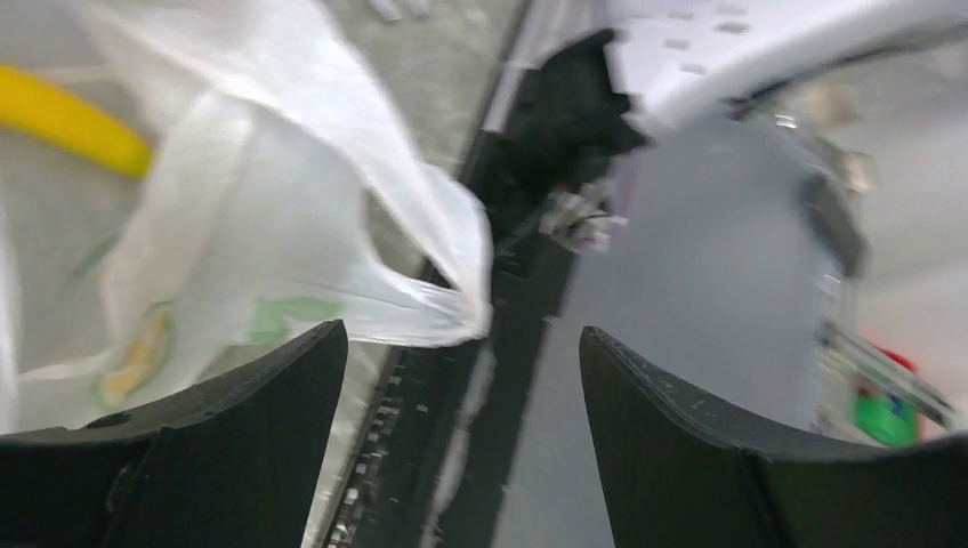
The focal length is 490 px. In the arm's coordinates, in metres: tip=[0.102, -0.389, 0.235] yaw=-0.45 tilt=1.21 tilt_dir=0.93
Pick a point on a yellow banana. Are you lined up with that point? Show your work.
Yellow banana: pixel (41, 111)
Spot straight below the gripper: (327, 379)
Gap right in the picture ≈ -0.177 m
Gap up in the picture ≈ 0.138 m
Picture right, in the arm's axes = (cos(yaw), sin(yaw)) = (cos(-0.45), sin(-0.45)) = (0.900, -0.435)
Picture up, in the arm's axes = (-sin(yaw), cos(yaw)) = (0.435, 0.900)
Move = gap right × picture right + gap up × picture up = -0.177 × (0.900, -0.435) + 0.138 × (0.435, 0.900) = (-0.099, 0.201) m
New position = tip + move = (0.102, -0.389) + (-0.099, 0.201) = (0.003, -0.188) m
Distance to move = √((-0.099)² + 0.201²) = 0.224 m
Lined up (within 0.02 m)? 0.224 ≥ 0.02, so no
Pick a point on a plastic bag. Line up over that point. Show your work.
Plastic bag: pixel (240, 262)
Spot straight below the gripper: (327, 379)
Gap right in the picture ≈ -0.065 m
Gap up in the picture ≈ 0.059 m
Picture right, in the arm's axes = (cos(yaw), sin(yaw)) = (cos(-0.45), sin(-0.45)) = (0.900, -0.435)
Picture up, in the arm's axes = (-sin(yaw), cos(yaw)) = (0.435, 0.900)
Move = gap right × picture right + gap up × picture up = -0.065 × (0.900, -0.435) + 0.059 × (0.435, 0.900) = (-0.033, 0.081) m
New position = tip + move = (0.102, -0.389) + (-0.033, 0.081) = (0.069, -0.308) m
Distance to move = √((-0.033)² + 0.081²) = 0.087 m
Lined up before moving (within 0.02 m)? 0.087 ≥ 0.02, so no
